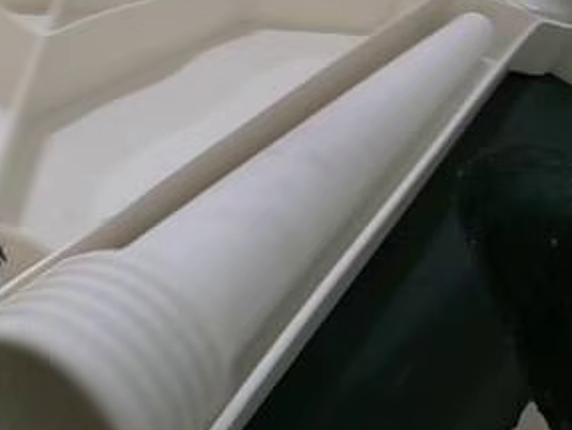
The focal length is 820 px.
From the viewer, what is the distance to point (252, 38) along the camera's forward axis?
36.8 cm

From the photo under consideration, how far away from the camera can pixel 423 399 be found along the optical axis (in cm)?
25.0

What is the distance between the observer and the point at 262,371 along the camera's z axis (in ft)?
0.602

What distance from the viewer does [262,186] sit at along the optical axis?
0.697ft

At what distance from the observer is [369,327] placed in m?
0.248

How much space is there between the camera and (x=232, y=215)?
0.195 metres

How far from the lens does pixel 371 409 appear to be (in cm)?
23.0
